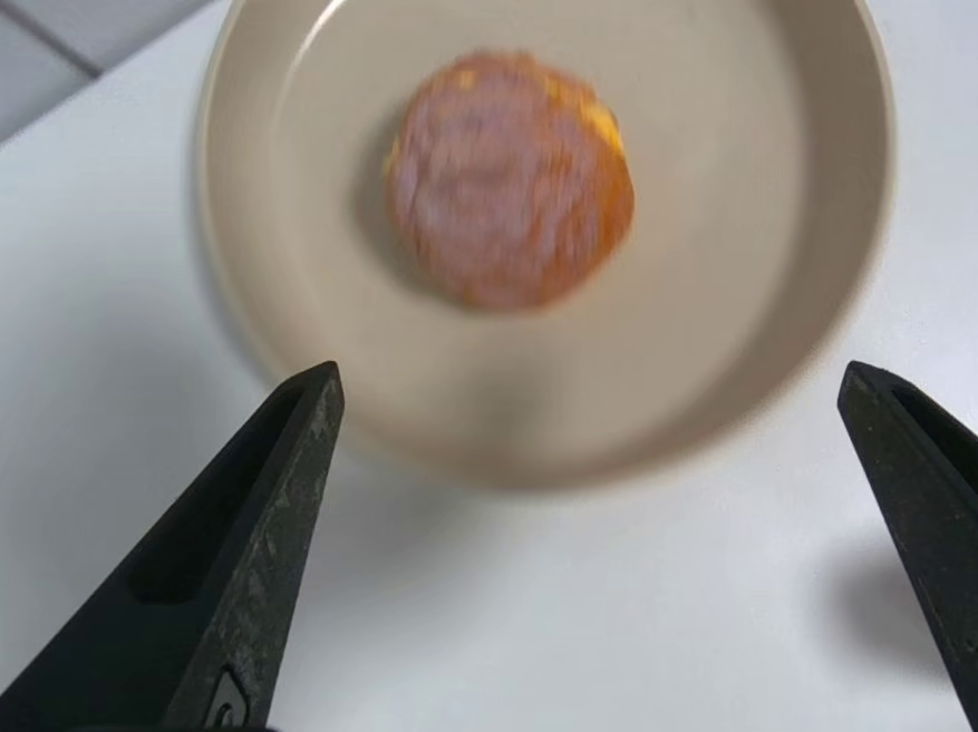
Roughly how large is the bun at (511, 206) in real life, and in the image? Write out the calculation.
Real span: about 7.9 cm
Opposite edges: (476, 53), (535, 309)
Span in the image = sqrt((535 - 476)^2 + (309 - 53)^2) = 263 px
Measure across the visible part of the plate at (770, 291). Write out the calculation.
Real span: about 20.9 cm
Opposite edges: (207, 245), (874, 245)
Span in the image = 874 - 207 = 667 px
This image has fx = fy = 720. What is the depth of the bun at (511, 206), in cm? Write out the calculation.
Depth = focal length * real span / span in the image = 720 * 7.9 / 263 = 21.6 cm
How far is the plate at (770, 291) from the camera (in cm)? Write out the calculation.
Depth = focal length * real span / span in the image = 720 * 20.9 / 667 = 22.6 cm
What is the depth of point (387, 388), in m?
0.247
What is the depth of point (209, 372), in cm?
26.1
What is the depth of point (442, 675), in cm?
25.0
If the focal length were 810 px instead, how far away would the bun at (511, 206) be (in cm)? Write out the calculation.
Depth = focal length * real span / span in the image = 810 * 7.9 / 263 = 24.3 cm
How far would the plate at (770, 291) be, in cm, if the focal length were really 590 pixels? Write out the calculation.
Depth = focal length * real span / span in the image = 590 * 20.9 / 667 = 18.5 cm
